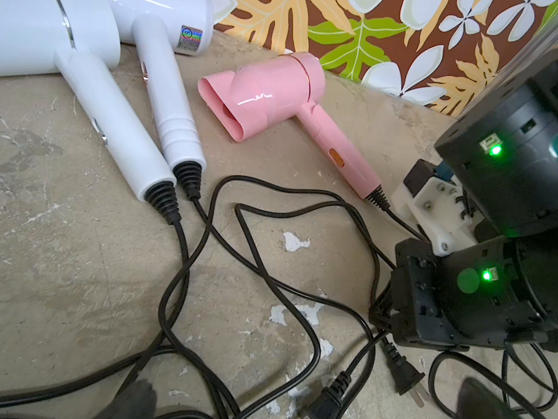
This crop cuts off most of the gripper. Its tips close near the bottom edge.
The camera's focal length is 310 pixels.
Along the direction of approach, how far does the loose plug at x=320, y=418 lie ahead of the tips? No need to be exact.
The loose plug at x=320, y=418: 3 inches.
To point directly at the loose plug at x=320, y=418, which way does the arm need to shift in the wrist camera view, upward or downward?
Down in the wrist-cam view.
